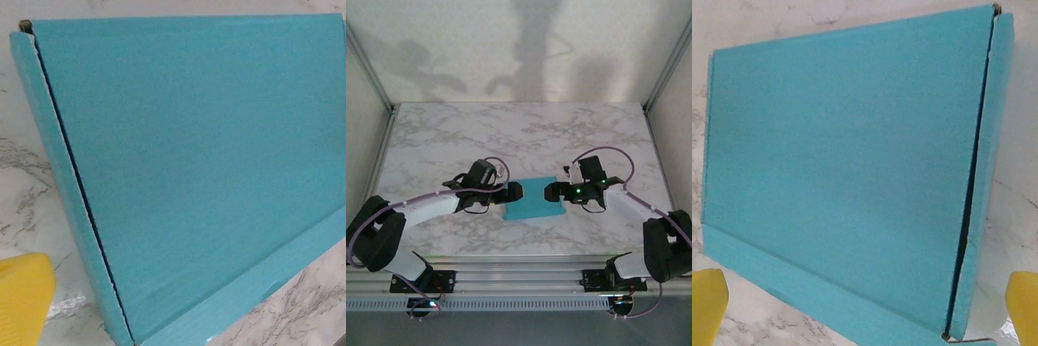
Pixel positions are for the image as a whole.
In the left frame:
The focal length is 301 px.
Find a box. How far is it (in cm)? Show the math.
Pixel: (194, 163)
Opposite edges: (177, 17), (204, 345)
Span in the image = √((204 - 177)² + (345 - 17)²) = 329 px
Real span ≈ 15.4 cm
Distance from the camera = focal length · real span / span in the image = 301 · 15.4 / 329 = 14.1 cm
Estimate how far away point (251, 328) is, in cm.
21.5
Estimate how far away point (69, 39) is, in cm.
10.0
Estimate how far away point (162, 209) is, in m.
0.13
